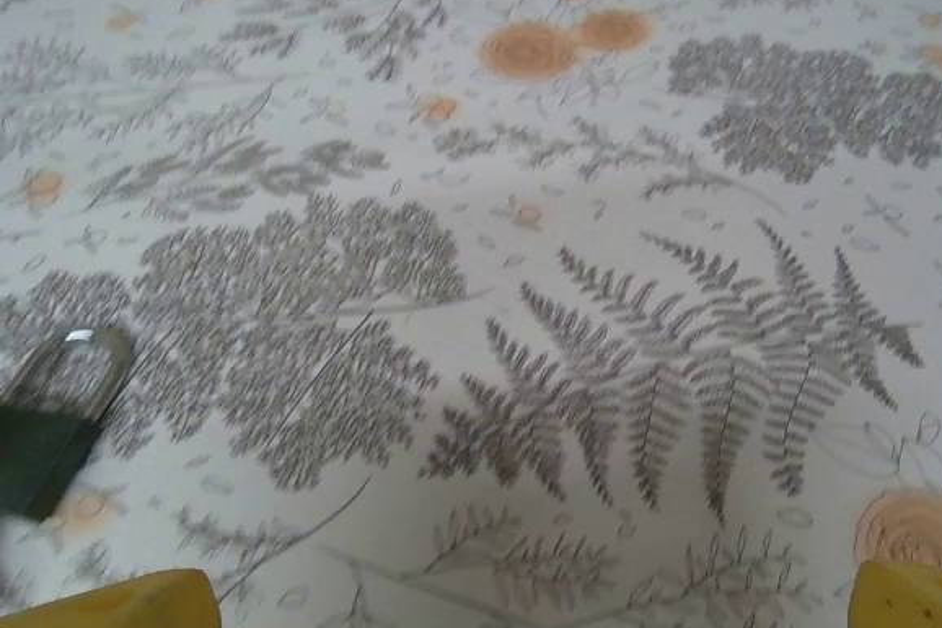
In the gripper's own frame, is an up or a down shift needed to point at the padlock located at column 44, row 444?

down

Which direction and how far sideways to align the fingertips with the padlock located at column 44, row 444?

left by 13.1 centimeters

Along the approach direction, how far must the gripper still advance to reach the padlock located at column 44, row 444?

7.5 centimeters

